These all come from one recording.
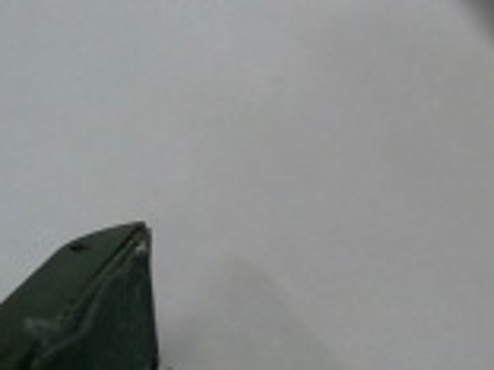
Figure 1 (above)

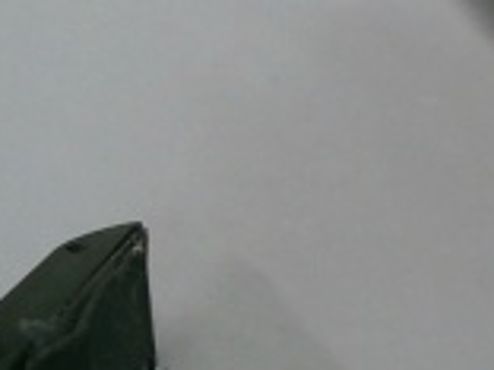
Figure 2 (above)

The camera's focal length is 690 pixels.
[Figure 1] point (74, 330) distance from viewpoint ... 2.8 inches.
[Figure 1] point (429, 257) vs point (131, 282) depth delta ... 0.9 inches.
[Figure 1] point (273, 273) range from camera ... 4.4 inches.
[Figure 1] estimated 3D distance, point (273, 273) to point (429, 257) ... 1.0 inches.
